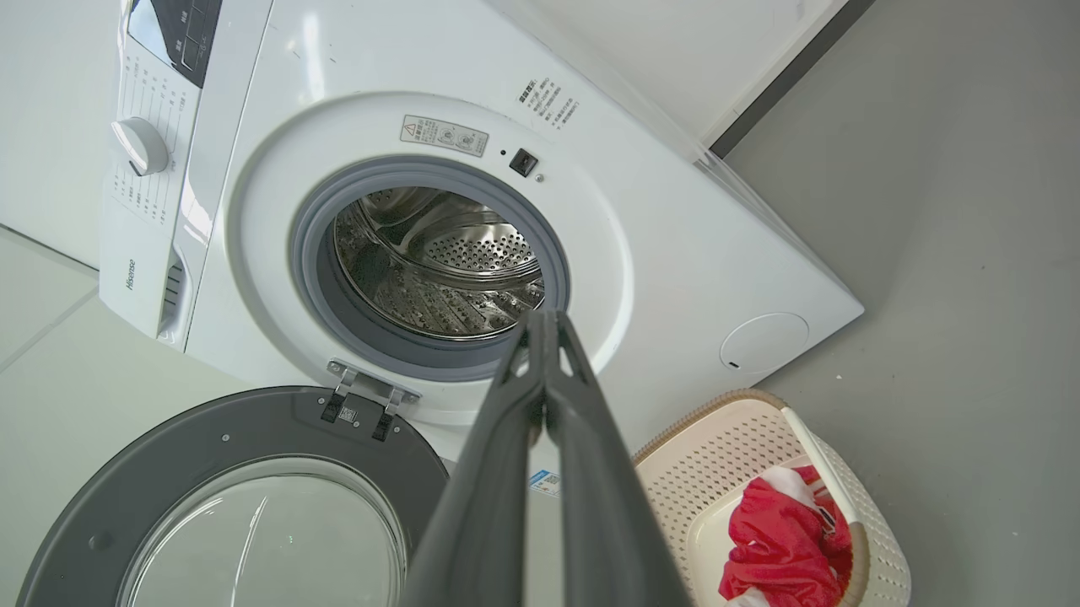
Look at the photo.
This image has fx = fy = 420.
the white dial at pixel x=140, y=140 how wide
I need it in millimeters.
39 millimeters
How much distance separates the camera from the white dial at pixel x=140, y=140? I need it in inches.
15.6 inches
